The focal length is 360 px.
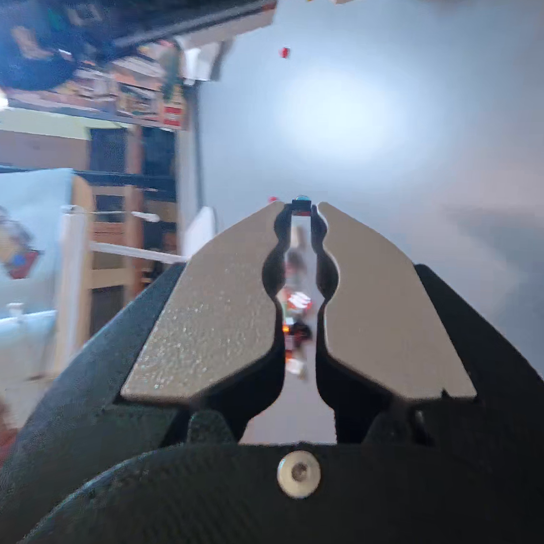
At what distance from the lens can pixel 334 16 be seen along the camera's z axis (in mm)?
199

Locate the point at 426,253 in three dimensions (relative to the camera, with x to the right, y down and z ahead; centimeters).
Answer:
(6.7, -0.9, 14.7)

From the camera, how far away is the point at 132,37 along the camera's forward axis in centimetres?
11.7

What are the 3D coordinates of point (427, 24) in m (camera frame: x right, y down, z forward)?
(0.068, -0.108, 0.137)

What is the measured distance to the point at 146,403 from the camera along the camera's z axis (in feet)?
0.224

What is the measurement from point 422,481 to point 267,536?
0.071 ft

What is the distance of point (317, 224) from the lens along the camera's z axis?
0.377 ft

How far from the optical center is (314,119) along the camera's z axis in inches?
8.89

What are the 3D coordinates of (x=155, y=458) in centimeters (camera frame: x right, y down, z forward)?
(-1.6, 2.6, 5.6)

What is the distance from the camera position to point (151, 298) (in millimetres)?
88

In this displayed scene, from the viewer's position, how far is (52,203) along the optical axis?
442mm

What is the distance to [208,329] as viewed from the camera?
8.0 centimetres

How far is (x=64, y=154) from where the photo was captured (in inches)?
175.44
